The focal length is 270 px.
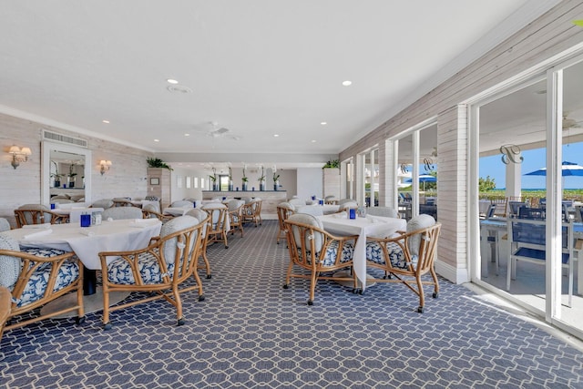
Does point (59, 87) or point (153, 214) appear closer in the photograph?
point (59, 87)

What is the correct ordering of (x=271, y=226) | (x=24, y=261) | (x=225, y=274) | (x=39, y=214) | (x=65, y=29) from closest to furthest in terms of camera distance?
1. (x=24, y=261)
2. (x=65, y=29)
3. (x=225, y=274)
4. (x=39, y=214)
5. (x=271, y=226)

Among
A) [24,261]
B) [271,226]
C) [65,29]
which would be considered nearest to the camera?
[24,261]

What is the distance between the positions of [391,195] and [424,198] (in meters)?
1.14

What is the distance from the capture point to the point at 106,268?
2.34 meters

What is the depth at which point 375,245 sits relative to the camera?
3045 mm

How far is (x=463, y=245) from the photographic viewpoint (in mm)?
3408

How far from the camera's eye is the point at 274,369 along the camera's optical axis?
1827 millimetres

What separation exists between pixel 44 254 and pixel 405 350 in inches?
123

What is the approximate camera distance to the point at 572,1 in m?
2.05

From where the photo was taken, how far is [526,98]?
3078 millimetres

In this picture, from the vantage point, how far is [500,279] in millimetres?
3430

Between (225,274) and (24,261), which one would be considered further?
(225,274)

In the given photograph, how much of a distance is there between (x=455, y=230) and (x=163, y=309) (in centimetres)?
350

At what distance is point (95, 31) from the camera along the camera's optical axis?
2.61 metres

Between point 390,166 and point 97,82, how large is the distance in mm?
5443

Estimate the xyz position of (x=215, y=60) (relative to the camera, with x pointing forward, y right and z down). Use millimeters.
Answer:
(3230, -905, -1593)

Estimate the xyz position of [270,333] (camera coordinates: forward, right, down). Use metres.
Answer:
(2.26, -0.18, 1.16)

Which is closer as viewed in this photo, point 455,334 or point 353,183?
point 455,334

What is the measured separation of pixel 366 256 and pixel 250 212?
5.82 m

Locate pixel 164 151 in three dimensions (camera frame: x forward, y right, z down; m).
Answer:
(10.68, -5.00, -1.68)

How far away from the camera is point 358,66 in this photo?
11.1ft

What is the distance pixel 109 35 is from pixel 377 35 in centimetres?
266
